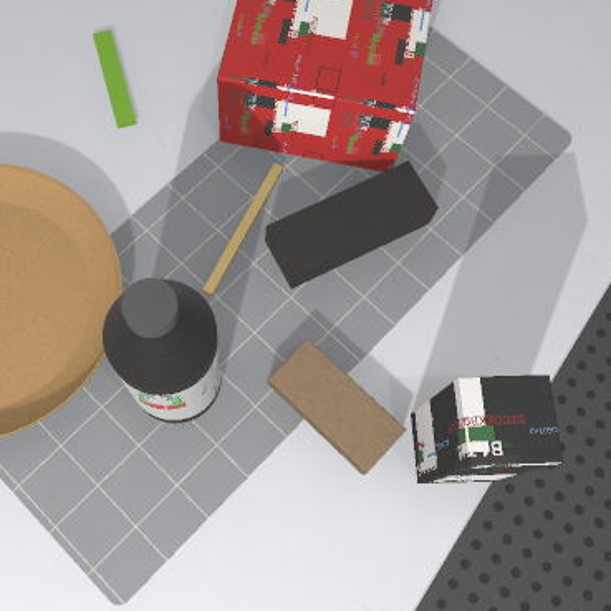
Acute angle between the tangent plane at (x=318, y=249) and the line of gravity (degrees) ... 90 deg
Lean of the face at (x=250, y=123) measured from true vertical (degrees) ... 0 deg
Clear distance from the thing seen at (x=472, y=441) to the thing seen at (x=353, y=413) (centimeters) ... 0.9 centimeters
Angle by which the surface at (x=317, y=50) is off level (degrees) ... 0 deg
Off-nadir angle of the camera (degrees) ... 19 deg
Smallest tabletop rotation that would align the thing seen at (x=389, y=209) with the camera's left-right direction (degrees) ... 28 deg
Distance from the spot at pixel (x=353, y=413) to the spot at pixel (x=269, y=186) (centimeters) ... 19.9 centimeters
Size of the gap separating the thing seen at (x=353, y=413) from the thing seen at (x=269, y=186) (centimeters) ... 8.0 centimeters
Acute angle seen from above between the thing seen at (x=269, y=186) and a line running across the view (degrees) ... 64 deg
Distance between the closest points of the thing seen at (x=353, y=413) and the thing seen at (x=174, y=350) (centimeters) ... 3.5 centimeters
